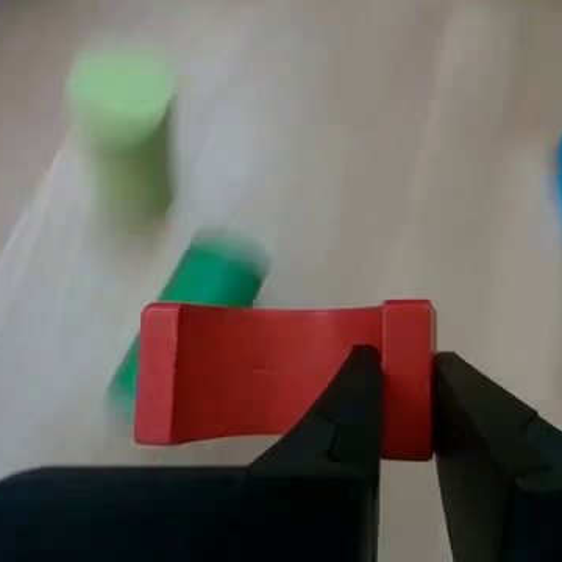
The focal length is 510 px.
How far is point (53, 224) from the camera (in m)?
0.186
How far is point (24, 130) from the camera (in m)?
0.192
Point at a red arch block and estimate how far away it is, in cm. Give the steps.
Position in the image: (238, 364)
Edges: (140, 375), (430, 380)
Apparent size = sqrt((430 - 140)^2 + (380 - 375)^2) = 290 px
True size ≈ 5.4 cm
Distance = focal length * true size / apparent size = 510 * 5.4 / 290 = 9.5 cm
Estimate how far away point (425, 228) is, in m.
0.242
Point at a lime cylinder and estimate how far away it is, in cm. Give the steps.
Position in the image: (119, 86)
Edges: (80, 135), (169, 135)
Apparent size = 169 - 80 = 89 px
True size ≈ 2.6 cm
Distance = focal length * true size / apparent size = 510 * 2.6 / 89 = 14.9 cm
